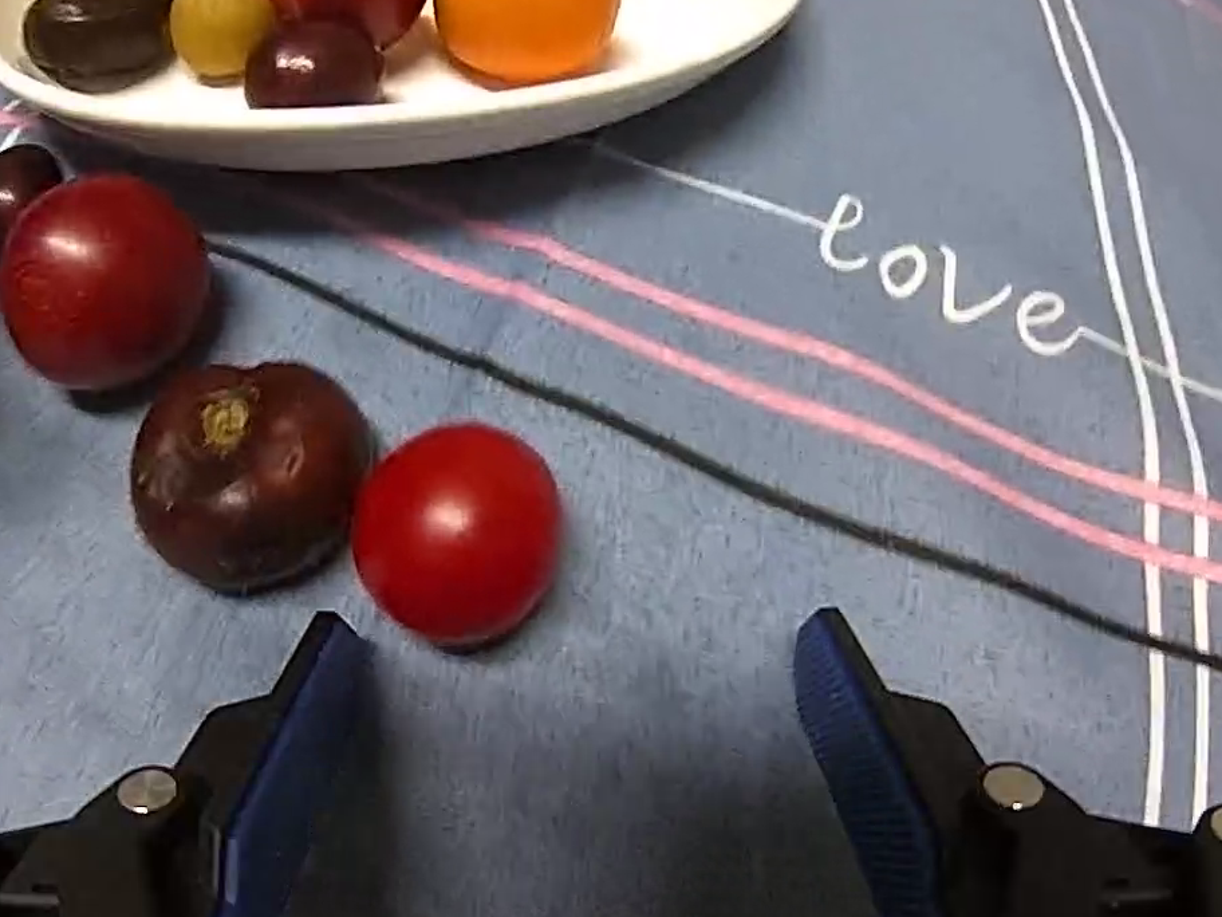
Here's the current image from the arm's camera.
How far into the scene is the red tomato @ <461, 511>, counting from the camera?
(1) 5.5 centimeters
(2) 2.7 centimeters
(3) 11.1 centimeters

(3) 11.1 centimeters

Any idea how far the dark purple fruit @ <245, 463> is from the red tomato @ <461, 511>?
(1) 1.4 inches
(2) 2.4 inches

(1) 1.4 inches

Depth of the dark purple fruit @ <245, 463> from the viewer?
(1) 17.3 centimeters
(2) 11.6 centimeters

(2) 11.6 centimeters

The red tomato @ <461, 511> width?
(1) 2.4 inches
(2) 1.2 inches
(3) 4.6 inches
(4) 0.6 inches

(2) 1.2 inches

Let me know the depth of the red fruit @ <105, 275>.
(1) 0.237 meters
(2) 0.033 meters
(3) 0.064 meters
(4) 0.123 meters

(4) 0.123 meters

